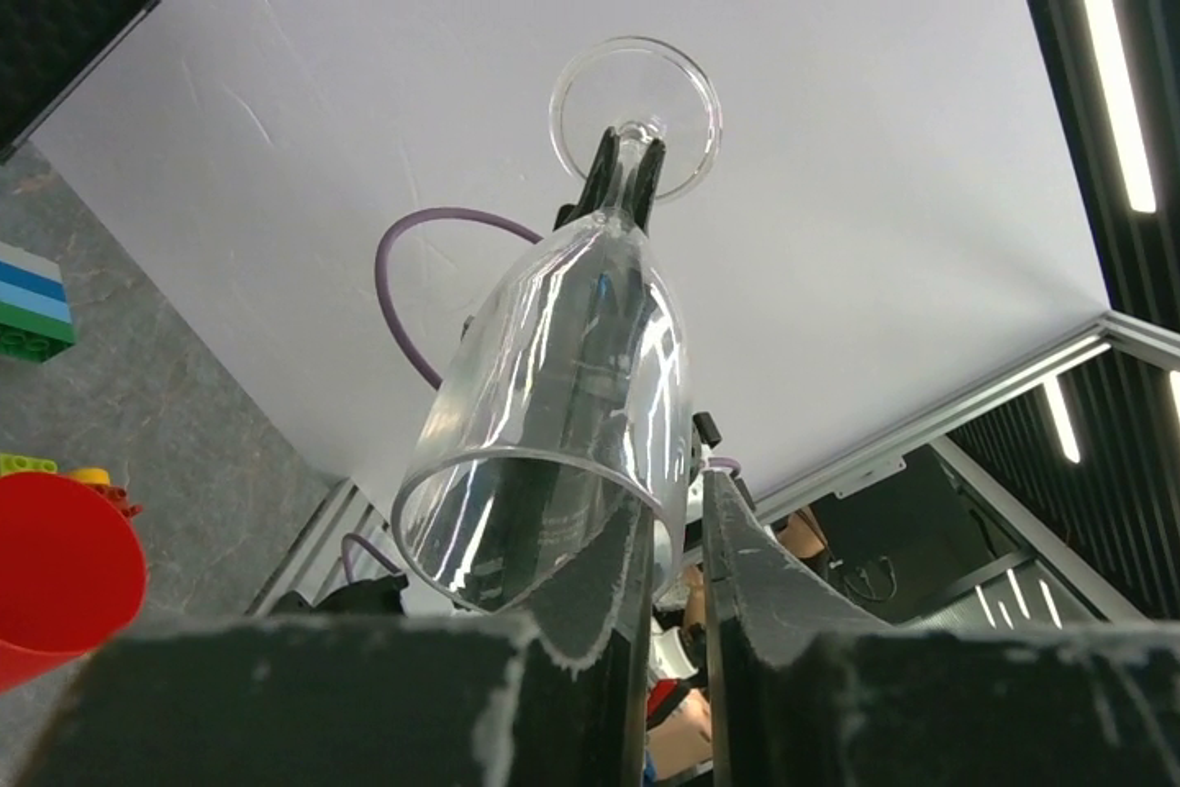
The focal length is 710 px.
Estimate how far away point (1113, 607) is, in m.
4.062
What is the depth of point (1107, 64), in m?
2.207
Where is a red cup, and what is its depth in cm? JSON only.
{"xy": [68, 566], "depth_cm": 32.7}
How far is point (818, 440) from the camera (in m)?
0.910
